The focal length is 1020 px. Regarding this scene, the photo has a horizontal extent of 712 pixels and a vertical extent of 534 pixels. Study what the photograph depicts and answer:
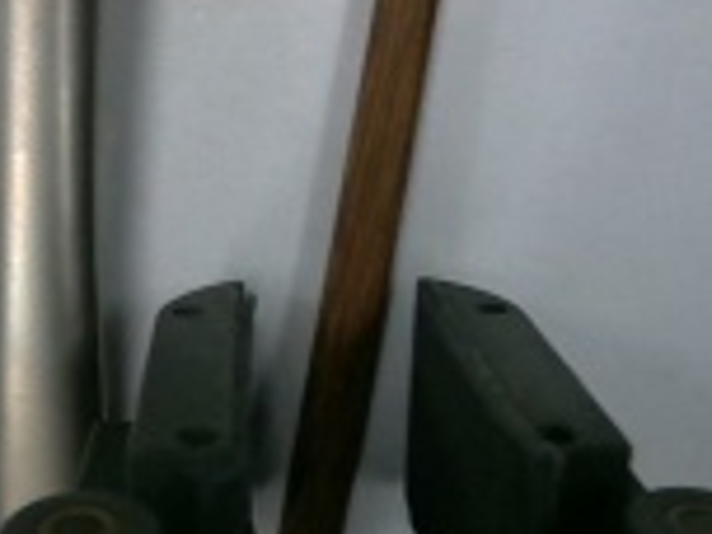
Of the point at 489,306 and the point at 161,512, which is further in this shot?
the point at 489,306

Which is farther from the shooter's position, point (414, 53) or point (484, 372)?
point (414, 53)

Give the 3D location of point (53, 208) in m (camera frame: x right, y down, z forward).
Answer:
(-0.030, -0.006, 0.099)

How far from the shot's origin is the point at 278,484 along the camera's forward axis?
0.366 ft

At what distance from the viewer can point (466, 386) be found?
0.268 ft

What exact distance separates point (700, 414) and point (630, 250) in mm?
20

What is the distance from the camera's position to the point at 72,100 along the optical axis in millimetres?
96

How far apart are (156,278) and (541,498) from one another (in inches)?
2.05

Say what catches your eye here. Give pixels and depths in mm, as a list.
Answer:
- thin brown chopstick [405, 86]: 109 mm

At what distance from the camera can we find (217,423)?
0.072 metres

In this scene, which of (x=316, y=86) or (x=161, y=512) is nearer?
(x=161, y=512)

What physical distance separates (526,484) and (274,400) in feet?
0.145

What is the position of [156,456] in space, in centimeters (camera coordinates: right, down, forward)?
(-1.4, 1.3, 6.9)

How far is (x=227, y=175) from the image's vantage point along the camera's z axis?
10.8 cm

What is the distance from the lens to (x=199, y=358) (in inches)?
3.20

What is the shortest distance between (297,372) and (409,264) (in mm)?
17

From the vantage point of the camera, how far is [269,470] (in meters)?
0.111

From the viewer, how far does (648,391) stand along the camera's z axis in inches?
4.56
